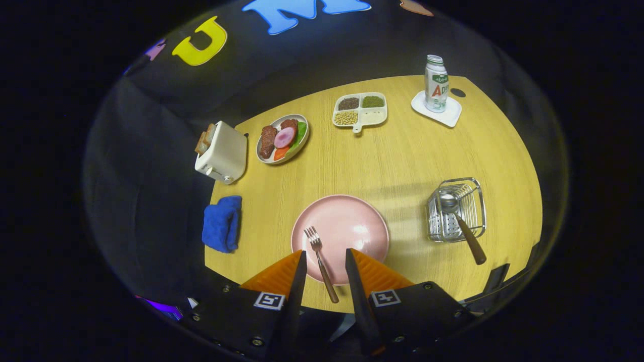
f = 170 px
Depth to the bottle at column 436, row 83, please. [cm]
Around 24.7 cm
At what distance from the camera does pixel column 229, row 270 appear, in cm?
Around 36.4 cm
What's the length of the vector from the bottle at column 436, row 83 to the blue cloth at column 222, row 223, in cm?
Around 67.9 cm
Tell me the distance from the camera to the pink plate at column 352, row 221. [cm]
Around 30.5 cm
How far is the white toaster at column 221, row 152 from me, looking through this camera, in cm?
Around 44.0 cm
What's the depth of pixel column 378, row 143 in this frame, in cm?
Around 37.4 cm
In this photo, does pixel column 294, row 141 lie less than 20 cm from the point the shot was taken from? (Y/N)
N
